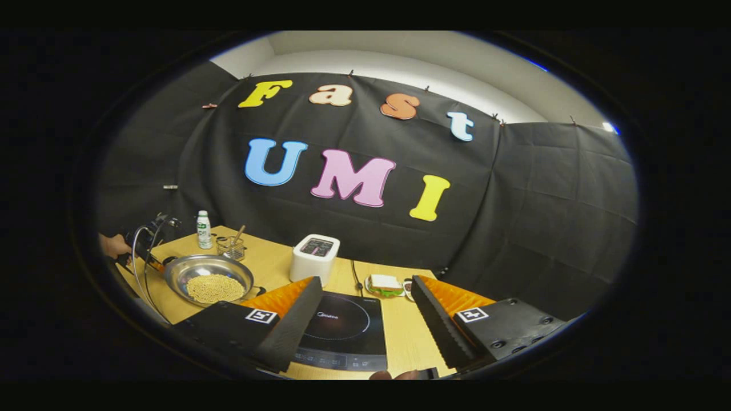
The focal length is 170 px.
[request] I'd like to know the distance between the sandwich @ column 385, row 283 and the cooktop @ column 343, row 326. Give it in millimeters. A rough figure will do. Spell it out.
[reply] Two hundred thirty-nine millimetres
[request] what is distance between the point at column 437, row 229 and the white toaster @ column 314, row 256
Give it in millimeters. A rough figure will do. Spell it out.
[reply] Six hundred fifty-two millimetres
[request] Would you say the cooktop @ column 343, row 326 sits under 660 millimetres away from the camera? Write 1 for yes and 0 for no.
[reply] 1
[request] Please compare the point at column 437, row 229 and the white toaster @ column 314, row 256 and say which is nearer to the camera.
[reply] The white toaster @ column 314, row 256
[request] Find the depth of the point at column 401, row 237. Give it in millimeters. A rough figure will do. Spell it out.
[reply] Eight hundred forty-seven millimetres
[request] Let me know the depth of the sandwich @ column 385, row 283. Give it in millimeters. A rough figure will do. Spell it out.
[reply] Five hundred twenty-one millimetres
